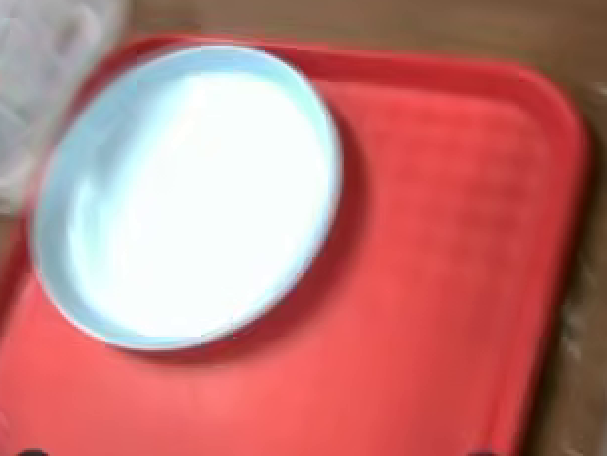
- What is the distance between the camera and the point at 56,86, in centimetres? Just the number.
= 40
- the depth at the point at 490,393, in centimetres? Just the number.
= 29
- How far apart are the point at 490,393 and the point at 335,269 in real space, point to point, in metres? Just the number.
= 0.09
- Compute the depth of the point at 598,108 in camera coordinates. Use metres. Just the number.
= 0.33
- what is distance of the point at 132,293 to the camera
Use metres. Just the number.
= 0.36
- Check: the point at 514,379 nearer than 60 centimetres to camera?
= yes
